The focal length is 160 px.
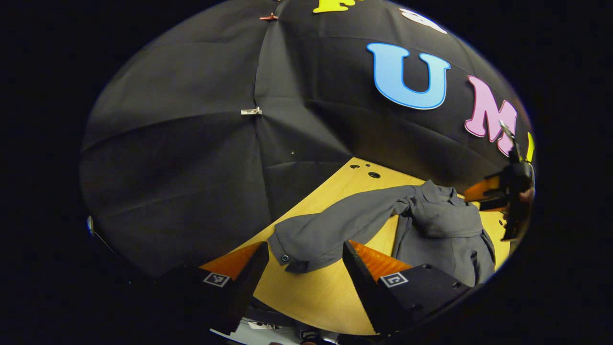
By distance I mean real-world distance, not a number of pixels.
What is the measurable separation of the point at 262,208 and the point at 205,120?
522mm

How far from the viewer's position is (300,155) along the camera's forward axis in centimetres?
73.9

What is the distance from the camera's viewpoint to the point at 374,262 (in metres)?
0.096

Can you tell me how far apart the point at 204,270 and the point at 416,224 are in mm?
448

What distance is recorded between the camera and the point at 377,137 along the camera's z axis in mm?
596

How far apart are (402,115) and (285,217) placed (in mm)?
580

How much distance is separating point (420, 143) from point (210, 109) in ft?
2.712

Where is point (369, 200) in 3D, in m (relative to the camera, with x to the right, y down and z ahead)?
(0.166, 0.072, 0.376)

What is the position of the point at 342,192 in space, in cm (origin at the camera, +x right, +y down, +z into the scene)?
(11.8, 6.0, 49.3)

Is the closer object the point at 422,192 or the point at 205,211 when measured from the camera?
the point at 422,192

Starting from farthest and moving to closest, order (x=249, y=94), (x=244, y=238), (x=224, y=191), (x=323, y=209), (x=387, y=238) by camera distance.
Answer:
(x=244, y=238) > (x=224, y=191) > (x=249, y=94) > (x=323, y=209) > (x=387, y=238)

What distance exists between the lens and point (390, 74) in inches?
14.85

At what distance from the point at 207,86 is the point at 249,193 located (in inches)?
21.74

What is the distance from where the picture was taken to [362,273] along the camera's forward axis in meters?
0.083

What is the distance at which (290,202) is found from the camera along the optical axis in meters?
0.808

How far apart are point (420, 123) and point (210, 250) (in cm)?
112.8

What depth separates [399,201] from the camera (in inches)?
13.21

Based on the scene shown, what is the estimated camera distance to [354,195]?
1.394ft

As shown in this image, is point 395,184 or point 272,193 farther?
point 272,193

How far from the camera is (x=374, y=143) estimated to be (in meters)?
0.622

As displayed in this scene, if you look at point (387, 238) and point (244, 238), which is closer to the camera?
point (387, 238)

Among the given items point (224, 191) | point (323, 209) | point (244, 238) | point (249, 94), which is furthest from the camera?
point (244, 238)

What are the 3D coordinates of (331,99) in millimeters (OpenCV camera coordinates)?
(111, -382, 593)
